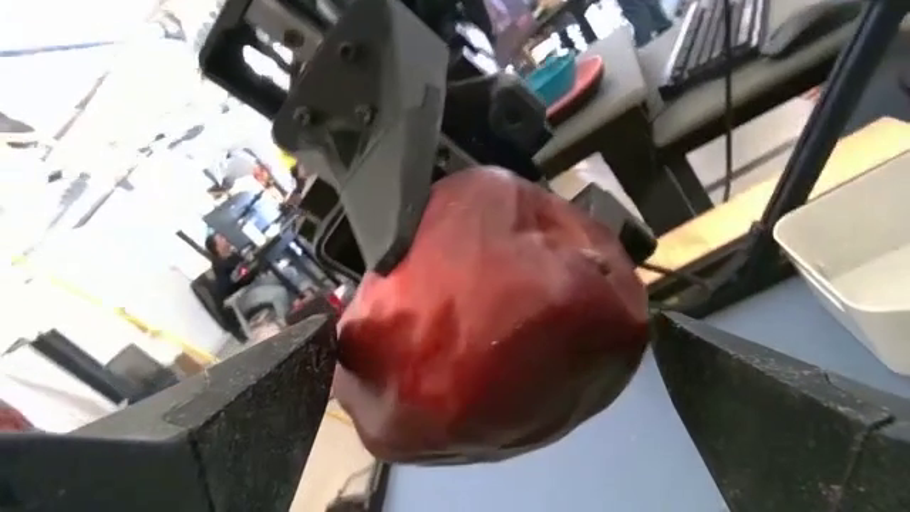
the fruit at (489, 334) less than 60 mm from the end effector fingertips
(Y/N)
Y
